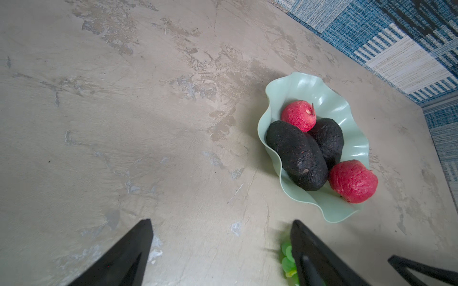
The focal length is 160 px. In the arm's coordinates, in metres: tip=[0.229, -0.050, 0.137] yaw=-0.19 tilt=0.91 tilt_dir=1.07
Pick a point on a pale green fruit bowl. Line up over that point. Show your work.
Pale green fruit bowl: at (299, 86)
Going straight down, the gripper lands at: (182, 219)
Error right in the picture ≈ 0.184 m
Error up in the picture ≈ 0.203 m
Picture right, in the arm's axes = (cos(yaw), sin(yaw)) = (cos(-0.19), sin(-0.19)) = (0.982, -0.189)
Picture up, in the arm's axes = (-sin(yaw), cos(yaw)) = (0.189, 0.982)
Move = error right × picture right + error up × picture up = 0.184 × (0.982, -0.189) + 0.203 × (0.189, 0.982) = (0.219, 0.165) m
Goal = tip + move = (0.229, -0.050) + (0.219, 0.165) = (0.448, 0.115) m
Length of the move = √(0.219² + 0.165²) = 0.274 m
Lined up already (within 0.02 m)? 0.274 ≥ 0.02, so no
